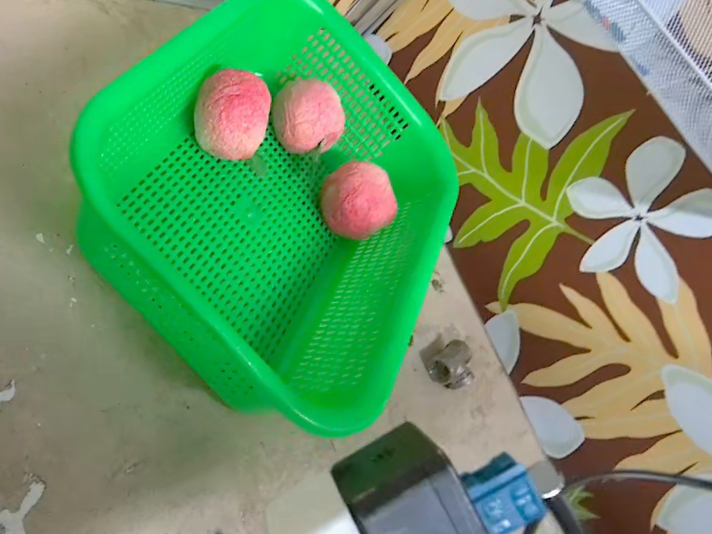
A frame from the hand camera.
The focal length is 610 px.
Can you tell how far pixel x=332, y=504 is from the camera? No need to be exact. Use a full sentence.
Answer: Seen from the camera, pixel x=332, y=504 lies at a depth of 14 centimetres.
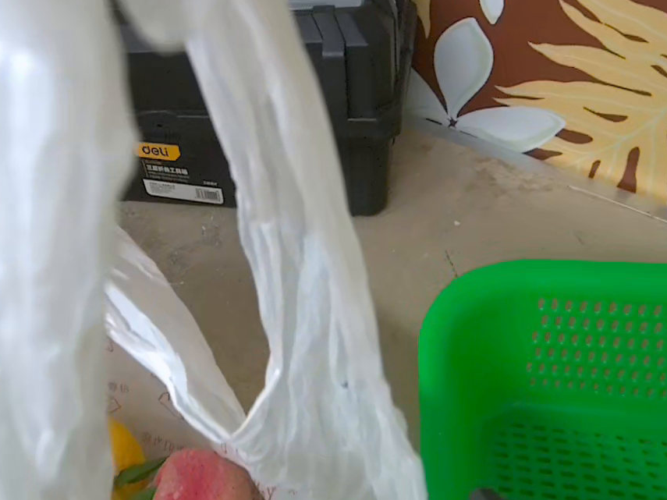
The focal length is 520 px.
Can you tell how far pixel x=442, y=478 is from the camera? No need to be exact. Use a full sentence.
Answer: Seen from the camera, pixel x=442, y=478 lies at a depth of 25 centimetres.
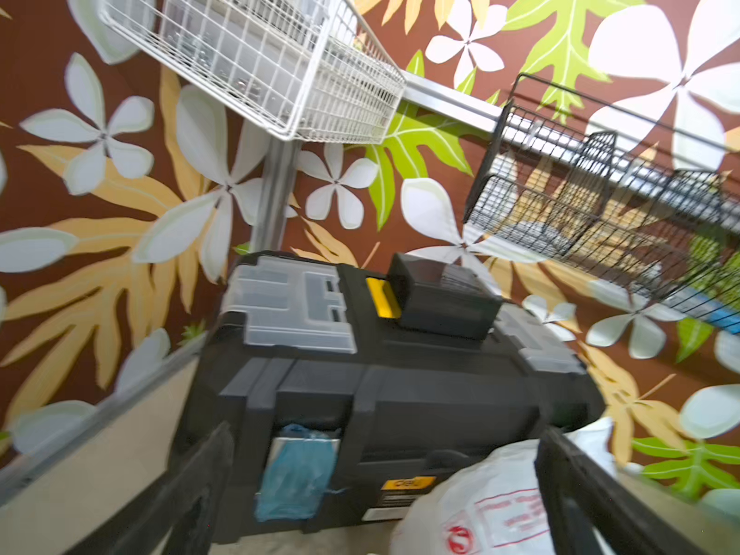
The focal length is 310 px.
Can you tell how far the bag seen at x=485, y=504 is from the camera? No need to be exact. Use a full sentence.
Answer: Seen from the camera, the bag seen at x=485, y=504 lies at a depth of 22 centimetres.
